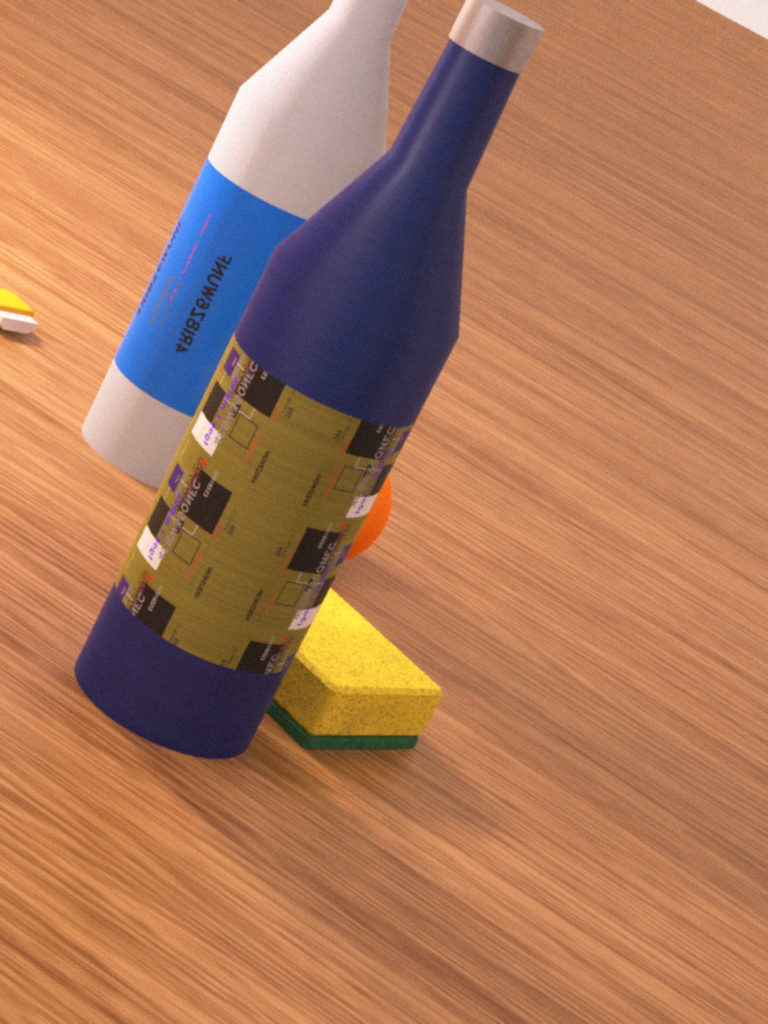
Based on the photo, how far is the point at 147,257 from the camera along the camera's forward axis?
1.541 m

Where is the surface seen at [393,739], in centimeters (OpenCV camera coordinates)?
(0.4, 9.5, 103.0)

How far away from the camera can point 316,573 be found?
924mm

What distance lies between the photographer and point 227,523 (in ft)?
2.977

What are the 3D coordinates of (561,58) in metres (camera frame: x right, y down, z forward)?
(0.250, -0.638, 3.453)

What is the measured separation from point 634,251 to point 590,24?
5.858ft

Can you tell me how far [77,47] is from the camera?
6.595 feet

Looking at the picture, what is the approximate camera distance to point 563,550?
1395 millimetres

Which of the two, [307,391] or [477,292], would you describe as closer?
[307,391]

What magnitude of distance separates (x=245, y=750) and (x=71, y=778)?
10.4 cm

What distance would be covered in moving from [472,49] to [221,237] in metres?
0.296

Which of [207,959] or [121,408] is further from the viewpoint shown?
[121,408]

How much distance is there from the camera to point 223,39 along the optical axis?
2.353m

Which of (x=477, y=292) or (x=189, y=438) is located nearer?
(x=189, y=438)

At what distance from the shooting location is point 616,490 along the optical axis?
5.119 ft

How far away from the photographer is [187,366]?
3.814ft

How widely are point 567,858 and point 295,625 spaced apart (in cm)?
17.0
